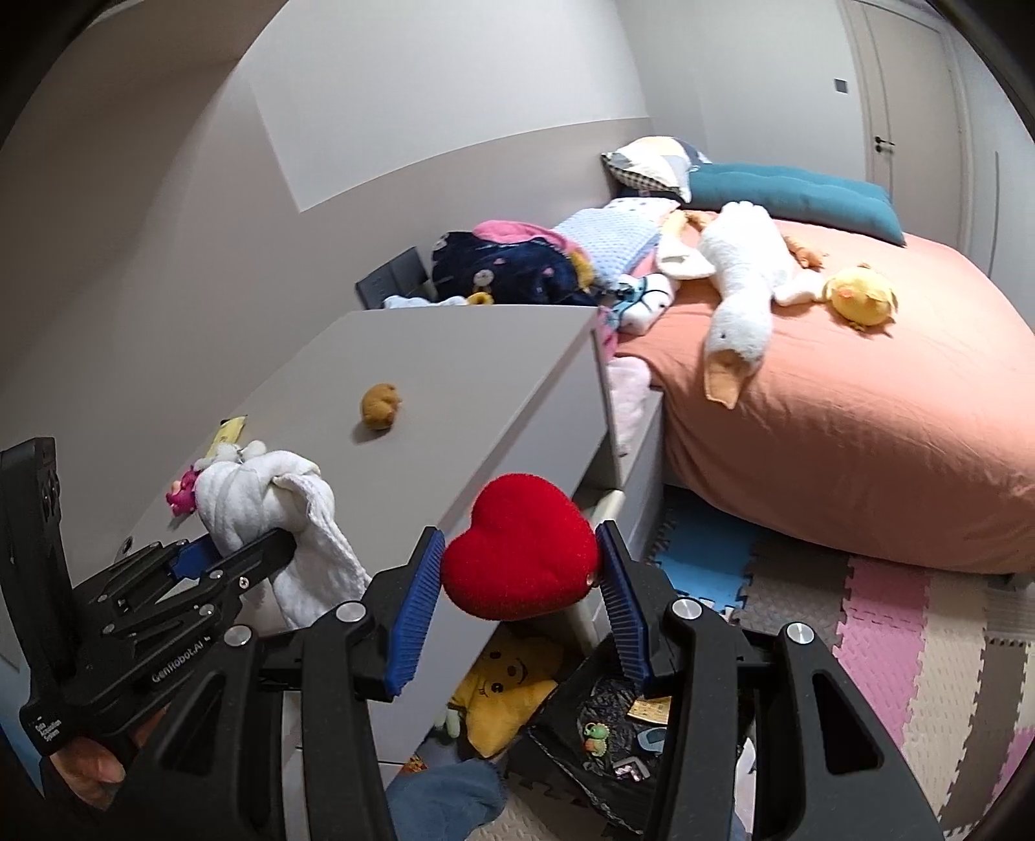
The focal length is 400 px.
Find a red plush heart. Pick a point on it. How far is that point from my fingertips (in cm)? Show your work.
Where the fingertips would meet: pixel (522, 545), depth ≈ 12.9 cm
Red plush heart: pixel (521, 547), depth ≈ 10.8 cm
Forward = object depth - fingertip depth = 10.8 - 12.9 = -2.1 cm
Right of the fingertips ≈ -0.1 cm
Down from the fingertips ≈ -0.5 cm
Total distance = √(forward² + right² + down²) = √((-2.1)² + (-0.1)² + (-0.5)²) = 2.2 cm
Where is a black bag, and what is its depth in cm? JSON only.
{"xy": [608, 731], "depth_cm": 65.7}
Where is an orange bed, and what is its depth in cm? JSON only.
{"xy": [841, 421], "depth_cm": 59.1}
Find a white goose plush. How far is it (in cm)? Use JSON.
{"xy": [744, 292], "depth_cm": 73.7}
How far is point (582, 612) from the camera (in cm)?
57.5
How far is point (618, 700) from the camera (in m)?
0.704
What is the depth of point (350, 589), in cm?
13.4
